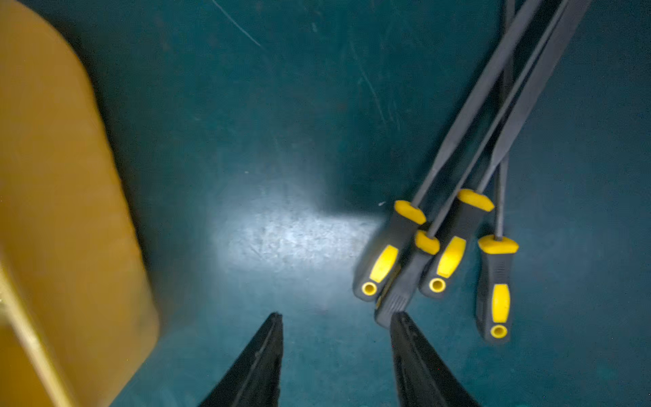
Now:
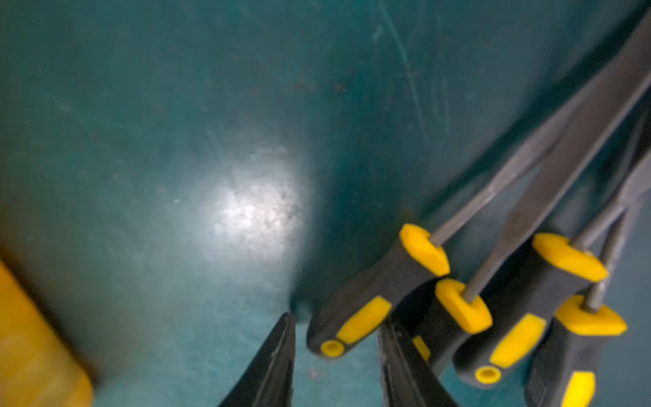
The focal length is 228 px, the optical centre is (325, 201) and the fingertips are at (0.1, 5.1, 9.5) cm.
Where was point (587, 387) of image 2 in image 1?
[507, 299]
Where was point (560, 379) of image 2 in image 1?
[488, 293]
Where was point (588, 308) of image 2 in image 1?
[496, 237]
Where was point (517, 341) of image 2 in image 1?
[451, 256]
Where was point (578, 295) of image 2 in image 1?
[489, 229]
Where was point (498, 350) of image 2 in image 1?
[441, 264]
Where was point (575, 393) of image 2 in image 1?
[500, 305]
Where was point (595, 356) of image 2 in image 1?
[506, 273]
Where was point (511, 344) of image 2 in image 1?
[447, 259]
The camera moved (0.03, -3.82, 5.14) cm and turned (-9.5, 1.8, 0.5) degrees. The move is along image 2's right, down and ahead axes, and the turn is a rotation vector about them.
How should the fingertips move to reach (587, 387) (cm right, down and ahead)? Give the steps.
Match in image 1: (507, 299)
Lens distortion: small
With the camera's turn undone = (507, 299) rotated by (9.5, -1.8, -0.5) degrees = (487, 254)
Shift in y = 254 - 387 = -133 px
Pixels from centre = 254 - 201 = 53 px
Depth = (focal length * move down - pixels from centre * move ahead) / shift = (228 * (-3.82) - 53 * 5.14) / (-133) = (-870.96 - 272.42) / (-133) = -1143.38 / (-133) = 8.6 cm
Right of the camera: about 9.9 cm
Down from the camera: about 6.5 cm
From the fingertips = (right, down, depth) - fingertips = (9.9, 6.5, 8.6) - (0.1, 5.1, 9.5) = (9.8, 1.4, -0.9) cm
Is that point where the fingertips would close? no
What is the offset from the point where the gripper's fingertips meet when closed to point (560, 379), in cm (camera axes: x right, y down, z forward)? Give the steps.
Match in image 1: (488, 293)
Lens distortion: small
With the camera's turn undone = (488, 293) rotated by (9.5, -1.8, -0.5) degrees = (470, 249)
Shift in y = 249 - 379 = -130 px
Pixels from centre = 249 - 201 = 48 px
Depth = (focal length * move down - pixels from centre * move ahead) / shift = (228 * (-3.82) - 48 * 5.14) / (-130) = (-870.96 - 246.72) / (-130) = -1117.68 / (-130) = 8.6 cm
Right of the camera: about 8.9 cm
Down from the camera: about 6.3 cm
From the fingertips = (right, down, depth) - fingertips = (8.9, 6.3, 8.6) - (0.1, 5.1, 9.5) = (8.8, 1.2, -0.9) cm
Is that point where the fingertips would close? no
